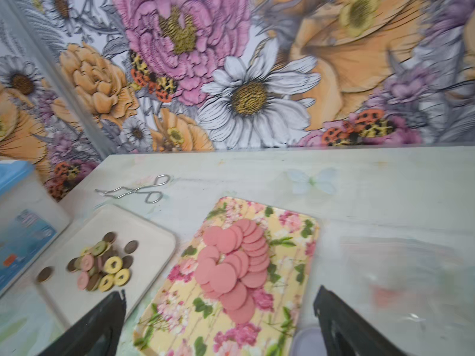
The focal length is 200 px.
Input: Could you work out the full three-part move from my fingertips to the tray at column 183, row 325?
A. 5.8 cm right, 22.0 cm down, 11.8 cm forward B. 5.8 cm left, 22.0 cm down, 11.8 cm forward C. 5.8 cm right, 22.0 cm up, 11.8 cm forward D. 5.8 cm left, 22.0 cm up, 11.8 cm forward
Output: B
